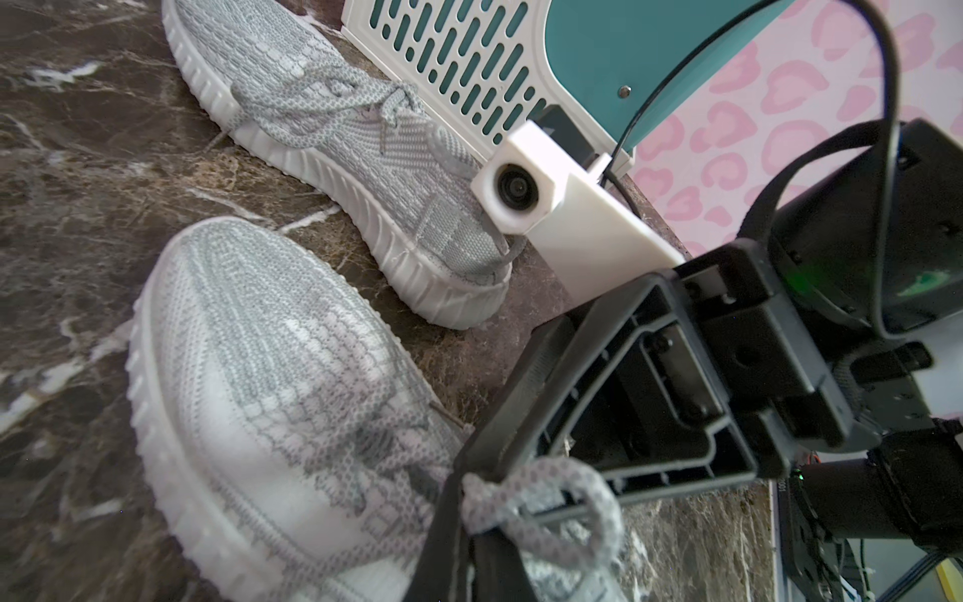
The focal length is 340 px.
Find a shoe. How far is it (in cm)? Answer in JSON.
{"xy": [342, 128], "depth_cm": 17.0}
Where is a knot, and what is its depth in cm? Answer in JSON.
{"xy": [533, 485], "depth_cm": 7.3}
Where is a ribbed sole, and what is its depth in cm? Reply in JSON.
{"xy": [456, 304], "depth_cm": 18.6}
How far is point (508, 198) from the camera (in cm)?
13.6
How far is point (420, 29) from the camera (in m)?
0.264
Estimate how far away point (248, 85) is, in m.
0.168
